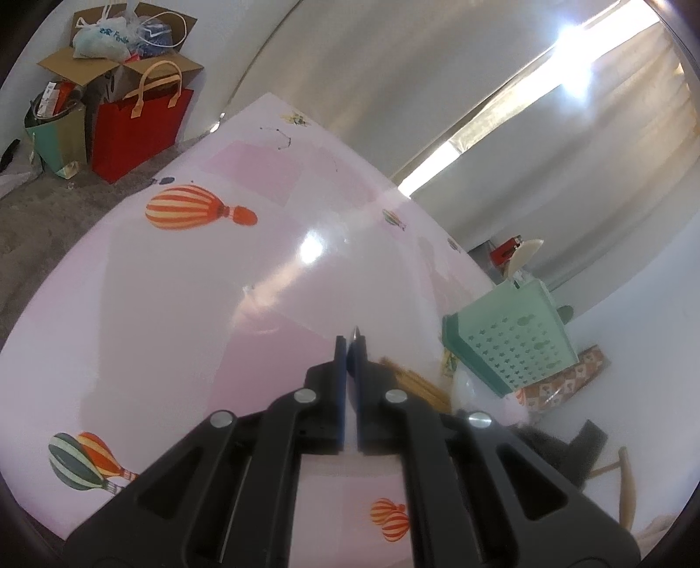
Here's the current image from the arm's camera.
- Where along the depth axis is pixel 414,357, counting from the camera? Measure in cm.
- Roughly 26.5 centimeters.
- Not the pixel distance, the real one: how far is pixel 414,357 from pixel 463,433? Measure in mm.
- Roughly 206 millimeters.
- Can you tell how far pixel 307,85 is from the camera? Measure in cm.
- Roughly 88.6 centimeters.
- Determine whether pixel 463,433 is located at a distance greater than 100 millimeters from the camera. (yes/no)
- No.
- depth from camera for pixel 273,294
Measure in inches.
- Roughly 7.5 inches.
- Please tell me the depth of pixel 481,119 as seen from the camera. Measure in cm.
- Roughly 89.4 centimeters.
